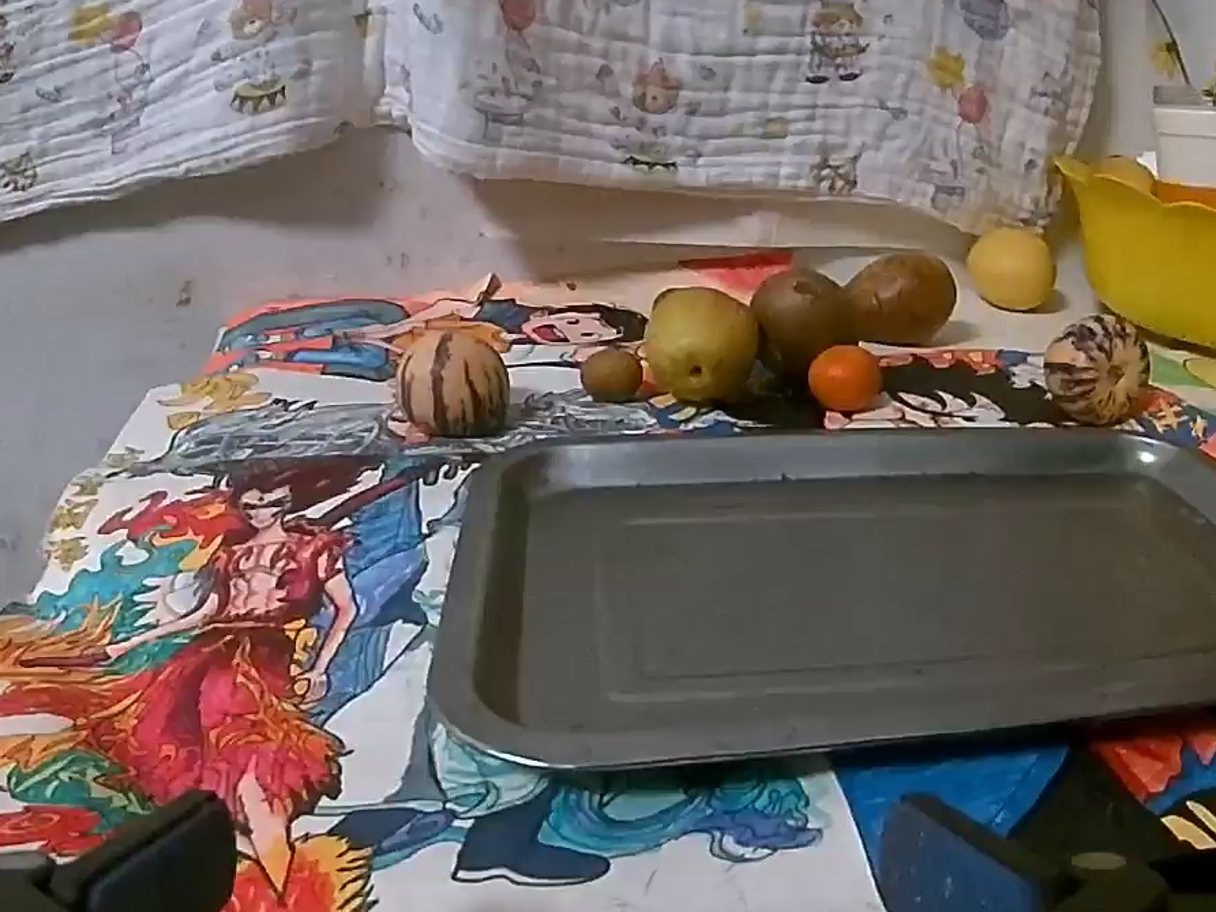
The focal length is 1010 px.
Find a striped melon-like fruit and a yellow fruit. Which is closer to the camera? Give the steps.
Striped melon-like fruit: pixel (454, 382), depth: about 42.8 cm
Yellow fruit: pixel (1010, 269), depth: about 59.6 cm
Depths: 42.8 < 59.6
Closer: striped melon-like fruit
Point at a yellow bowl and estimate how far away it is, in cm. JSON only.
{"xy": [1208, 273], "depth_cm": 48.4}
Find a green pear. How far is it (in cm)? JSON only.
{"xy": [700, 344], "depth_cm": 44.3}
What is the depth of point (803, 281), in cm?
45.6
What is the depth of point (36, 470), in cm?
68.2
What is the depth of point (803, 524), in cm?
35.5
